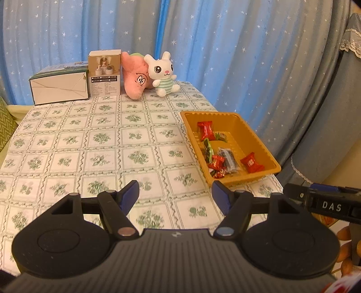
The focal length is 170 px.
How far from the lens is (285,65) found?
0.879 m

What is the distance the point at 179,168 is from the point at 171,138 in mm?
120

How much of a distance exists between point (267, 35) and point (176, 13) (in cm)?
55.0

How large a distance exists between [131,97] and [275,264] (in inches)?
26.40

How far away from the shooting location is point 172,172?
16.12 inches

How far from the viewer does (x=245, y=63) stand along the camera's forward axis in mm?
860

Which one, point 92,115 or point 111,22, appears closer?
point 92,115

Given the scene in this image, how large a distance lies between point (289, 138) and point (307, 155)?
9.52 inches

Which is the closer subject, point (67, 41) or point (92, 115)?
point (92, 115)

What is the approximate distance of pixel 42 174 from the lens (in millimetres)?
324

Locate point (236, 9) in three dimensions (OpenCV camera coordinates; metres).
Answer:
(0.336, -0.733, 0.671)

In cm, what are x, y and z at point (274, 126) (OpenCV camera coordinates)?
(75.4, -12.3, 113.7)

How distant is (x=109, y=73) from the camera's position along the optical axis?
0.604m

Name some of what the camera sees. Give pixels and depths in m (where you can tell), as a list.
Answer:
- green floral cloth (90, 146): 0.431 m
- clear dark packet (229, 159)
- white rabbit plush (162, 74): 0.655 m
- orange plastic tray (268, 157): 0.411 m
- white carton (60, 86): 0.543 m
- pink plush (135, 77): 0.654 m

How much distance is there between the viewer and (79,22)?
0.661 m

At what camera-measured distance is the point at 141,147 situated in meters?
0.460

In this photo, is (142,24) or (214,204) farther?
(142,24)

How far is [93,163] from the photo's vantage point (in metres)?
0.389
